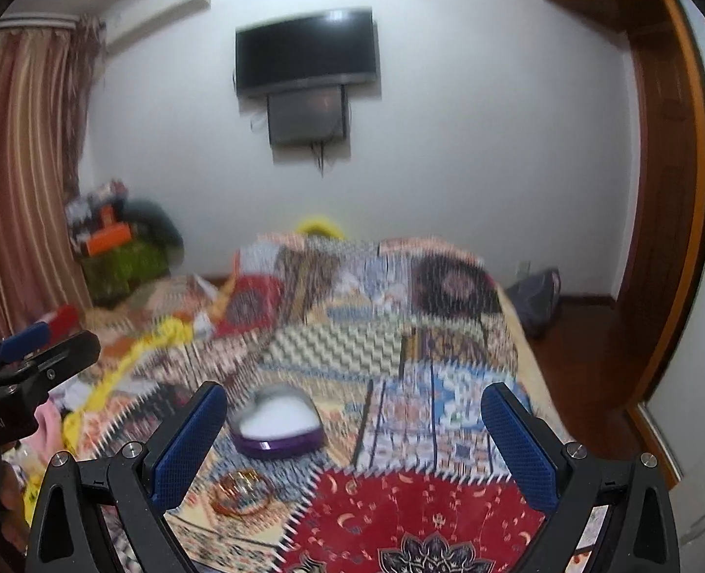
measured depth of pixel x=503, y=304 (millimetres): 738
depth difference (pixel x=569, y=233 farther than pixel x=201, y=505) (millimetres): 1287
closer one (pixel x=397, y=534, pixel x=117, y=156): pixel x=397, y=534
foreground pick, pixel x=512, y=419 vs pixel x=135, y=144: pixel x=512, y=419
